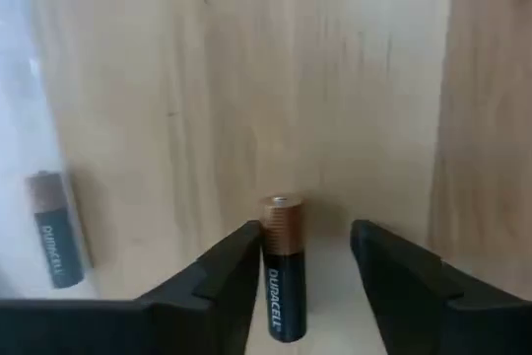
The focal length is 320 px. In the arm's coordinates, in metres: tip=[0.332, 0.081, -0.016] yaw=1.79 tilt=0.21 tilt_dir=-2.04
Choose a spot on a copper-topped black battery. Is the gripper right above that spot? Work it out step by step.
Copper-topped black battery: pixel (283, 268)
Where the gripper would land: (314, 235)
Gap right in the image ≈ -0.008 m
Gap up in the image ≈ -0.003 m
Image right, in the arm's axes = (cos(yaw), sin(yaw)) = (cos(1.79), sin(1.79)) = (-0.217, 0.976)
Image up, in the arm's axes = (-sin(yaw), cos(yaw)) = (-0.976, -0.217)
Move = gap right × image right + gap up × image up = -0.008 × (-0.217, 0.976) + (-0.003) × (-0.976, -0.217) = (0.005, -0.007) m
Goal = tip + move = (0.332, 0.081) + (0.005, -0.007) = (0.337, 0.074) m
Distance to move = √(0.005² + (-0.007)²) = 0.009 m
Lined up (within 0.02 m)? 0.009 < 0.02, so yes
